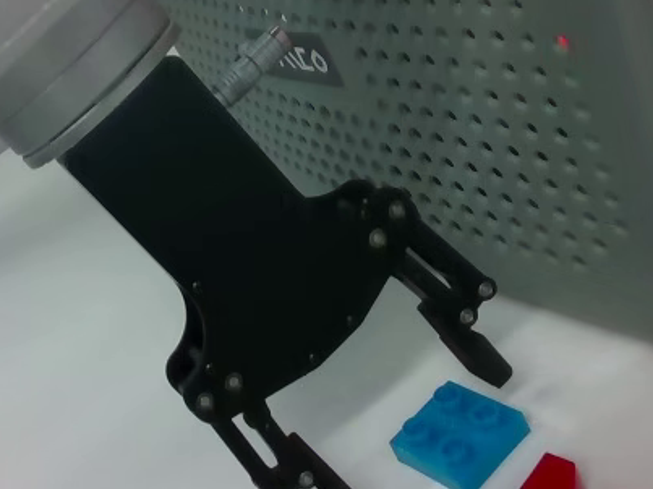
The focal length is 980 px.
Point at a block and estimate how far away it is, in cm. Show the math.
Location: (460, 434)
Edge pixels: (425, 474), (492, 398)
Apparent size = √((492 - 425)² + (474 - 398)²) = 101 px
Actual size ≈ 3.2 cm
Distance from the camera = focal length · actual size / apparent size = 980 · 3.2 / 101 = 31.0 cm
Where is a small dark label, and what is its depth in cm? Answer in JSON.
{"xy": [303, 59], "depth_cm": 34.6}
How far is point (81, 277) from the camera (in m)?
0.524
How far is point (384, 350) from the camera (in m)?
0.369
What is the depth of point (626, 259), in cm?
28.6
